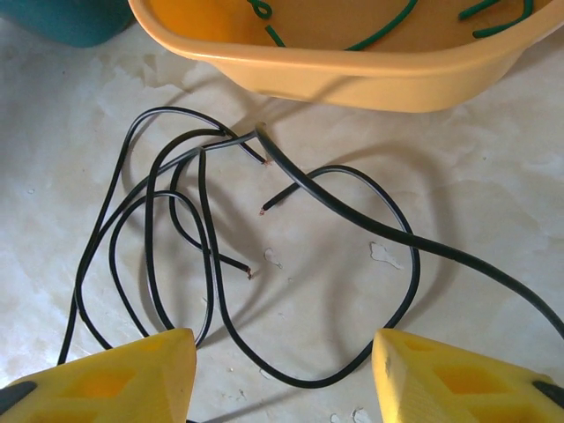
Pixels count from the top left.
In a selfie-style mirrored version of this photo, is the teal bin seen at (73, 22) on the right side?
A) yes
B) no
A
Would nudging the camera leftward bring the orange tub seen at (429, 65) closer to the middle of the view?
A) no
B) yes
A
